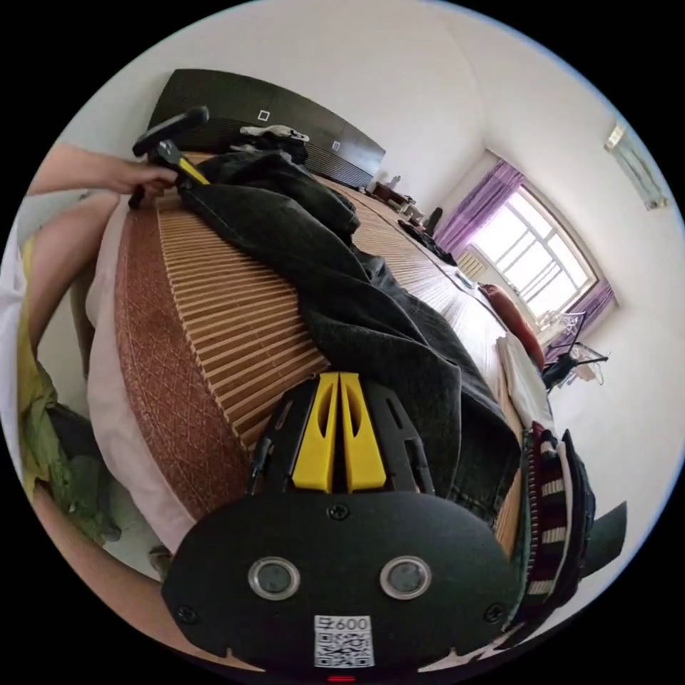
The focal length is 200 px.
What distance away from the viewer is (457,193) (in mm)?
2983

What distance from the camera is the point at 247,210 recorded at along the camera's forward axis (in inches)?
9.00

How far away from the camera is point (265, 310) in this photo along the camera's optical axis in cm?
20.8

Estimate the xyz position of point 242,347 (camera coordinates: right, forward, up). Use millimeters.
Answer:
(-91, 169, 2)

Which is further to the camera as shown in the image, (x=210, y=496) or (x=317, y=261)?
(x=317, y=261)

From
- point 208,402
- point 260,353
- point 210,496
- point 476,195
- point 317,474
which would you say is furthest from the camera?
point 476,195

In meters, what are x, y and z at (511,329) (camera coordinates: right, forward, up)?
(1.163, 1.083, 0.143)

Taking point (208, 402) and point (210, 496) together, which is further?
point (208, 402)

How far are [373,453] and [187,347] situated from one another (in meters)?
0.163

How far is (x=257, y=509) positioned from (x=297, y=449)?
0.029 metres

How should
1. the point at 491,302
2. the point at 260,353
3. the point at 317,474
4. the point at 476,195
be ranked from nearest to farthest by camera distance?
1. the point at 317,474
2. the point at 260,353
3. the point at 491,302
4. the point at 476,195

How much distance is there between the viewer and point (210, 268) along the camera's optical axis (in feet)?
0.662

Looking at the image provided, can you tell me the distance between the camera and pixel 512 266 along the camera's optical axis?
3.045 meters

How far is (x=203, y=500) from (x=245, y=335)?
14.3cm

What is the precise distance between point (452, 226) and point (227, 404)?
471.6 centimetres

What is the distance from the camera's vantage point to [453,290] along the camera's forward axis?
74.8cm

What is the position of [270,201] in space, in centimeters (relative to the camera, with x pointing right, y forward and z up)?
(-10.1, 22.6, 20.9)

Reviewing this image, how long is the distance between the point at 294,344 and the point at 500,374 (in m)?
0.538

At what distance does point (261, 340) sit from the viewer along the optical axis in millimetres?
185

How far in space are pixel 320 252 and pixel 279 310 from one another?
0.291 ft

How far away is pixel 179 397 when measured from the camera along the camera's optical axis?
0.116 metres

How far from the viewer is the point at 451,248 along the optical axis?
3.488m
